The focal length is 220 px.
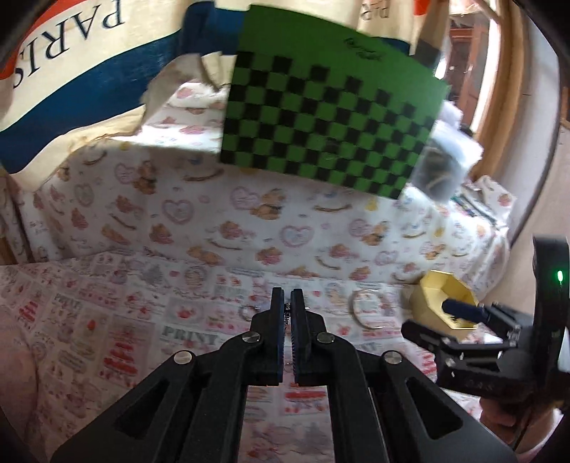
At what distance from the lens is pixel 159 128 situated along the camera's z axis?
0.676ft

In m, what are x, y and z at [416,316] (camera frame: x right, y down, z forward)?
(0.187, 0.110, 0.252)

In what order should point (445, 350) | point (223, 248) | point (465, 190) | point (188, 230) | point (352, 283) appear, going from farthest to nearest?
1. point (465, 190)
2. point (352, 283)
3. point (223, 248)
4. point (188, 230)
5. point (445, 350)

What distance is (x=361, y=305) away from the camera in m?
0.261

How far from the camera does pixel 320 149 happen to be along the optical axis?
0.519 feet

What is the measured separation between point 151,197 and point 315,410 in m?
0.259

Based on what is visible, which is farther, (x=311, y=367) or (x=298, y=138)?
(x=298, y=138)

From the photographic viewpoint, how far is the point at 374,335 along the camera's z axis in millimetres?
227

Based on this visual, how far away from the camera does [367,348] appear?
0.211 meters

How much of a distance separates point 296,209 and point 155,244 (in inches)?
6.77

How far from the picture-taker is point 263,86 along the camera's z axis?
0.405 ft

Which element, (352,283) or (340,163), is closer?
(340,163)

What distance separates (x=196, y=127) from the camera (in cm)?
22.4

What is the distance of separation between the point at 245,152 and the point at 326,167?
0.066 meters

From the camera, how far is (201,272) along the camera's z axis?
24.2cm

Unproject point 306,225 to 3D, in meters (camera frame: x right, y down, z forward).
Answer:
(0.025, -0.013, 0.234)

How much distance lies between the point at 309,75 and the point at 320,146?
0.057 m

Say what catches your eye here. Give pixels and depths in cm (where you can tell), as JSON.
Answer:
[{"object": "yellow octagonal box", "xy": [431, 296]}, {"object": "thin silver chain", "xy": [287, 313]}, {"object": "green checkered box", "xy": [328, 118], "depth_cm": 14.1}, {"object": "bangle", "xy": [367, 309]}, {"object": "printed cloth", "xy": [107, 321], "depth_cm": 15.8}, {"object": "striped fabric", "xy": [71, 71]}]
